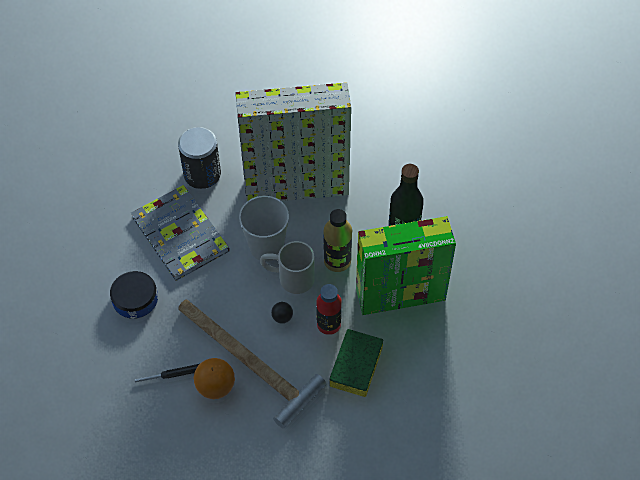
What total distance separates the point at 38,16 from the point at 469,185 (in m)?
1.012

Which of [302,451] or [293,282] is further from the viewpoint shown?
[293,282]

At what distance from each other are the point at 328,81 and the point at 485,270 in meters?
0.544

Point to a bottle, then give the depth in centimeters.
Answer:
(329, 310), 201.6 centimeters

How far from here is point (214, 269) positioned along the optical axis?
216.4cm

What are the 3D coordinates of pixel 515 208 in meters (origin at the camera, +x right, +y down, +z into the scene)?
(0.380, -0.061, 2.233)

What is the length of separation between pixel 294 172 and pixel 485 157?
0.403 meters

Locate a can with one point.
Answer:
[199, 157]

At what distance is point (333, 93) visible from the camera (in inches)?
80.06

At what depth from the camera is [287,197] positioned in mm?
2235

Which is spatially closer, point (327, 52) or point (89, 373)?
point (89, 373)

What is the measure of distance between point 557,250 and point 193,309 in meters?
0.695

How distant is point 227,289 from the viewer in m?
2.141

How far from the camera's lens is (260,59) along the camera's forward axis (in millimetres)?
2435

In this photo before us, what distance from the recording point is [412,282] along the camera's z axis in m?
2.041

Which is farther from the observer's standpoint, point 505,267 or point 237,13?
point 237,13

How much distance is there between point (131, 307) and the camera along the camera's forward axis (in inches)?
81.98

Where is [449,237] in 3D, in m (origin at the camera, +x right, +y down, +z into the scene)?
(0.221, -0.004, 1.962)

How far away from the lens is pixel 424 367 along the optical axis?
6.742 ft
